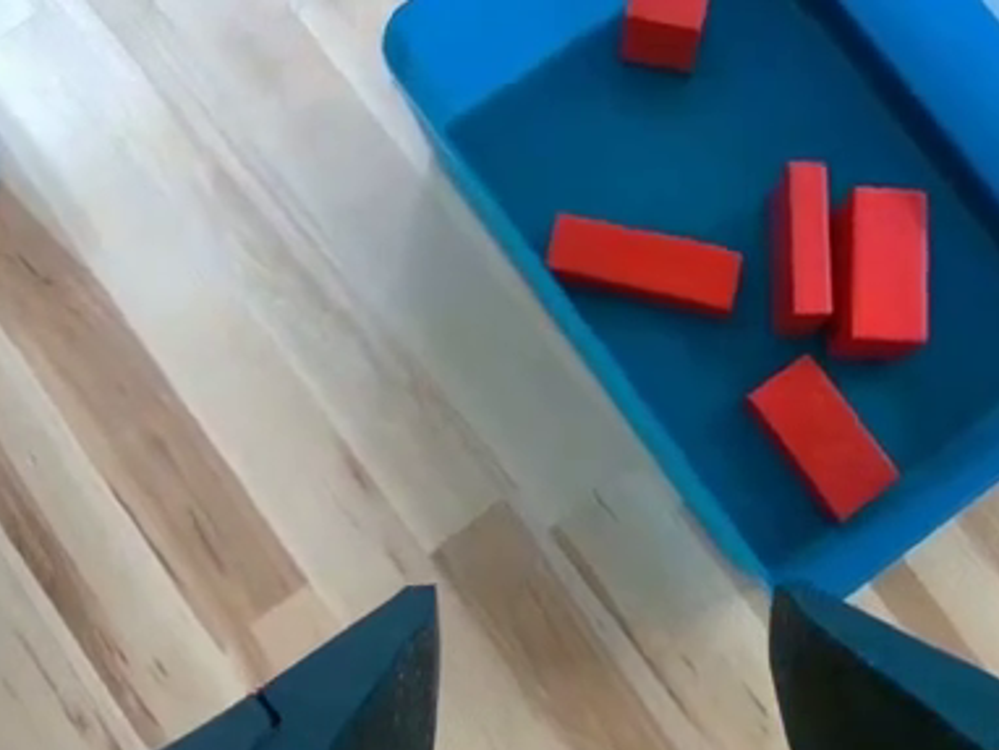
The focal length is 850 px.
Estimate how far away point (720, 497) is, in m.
0.342
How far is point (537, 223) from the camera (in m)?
0.356
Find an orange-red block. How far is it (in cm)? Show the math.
Location: (880, 330)
Endpoints: (878, 189), (878, 356)
Apparent span = 356 - 189 = 167 px
True span: about 6.5 cm
Depth = focal length * true span / apparent span = 850 * 6.5 / 167 = 33.1 cm
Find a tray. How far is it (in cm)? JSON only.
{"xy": [893, 90], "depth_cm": 35.5}
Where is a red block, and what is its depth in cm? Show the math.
Location: (806, 414)
Endpoints: (778, 376), (869, 500)
Apparent span = sqrt((869 - 778)^2 + (500 - 376)^2) = 154 px
True span: about 5.9 cm
Depth = focal length * true span / apparent span = 850 * 5.9 / 154 = 32.6 cm
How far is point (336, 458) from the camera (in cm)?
34.4
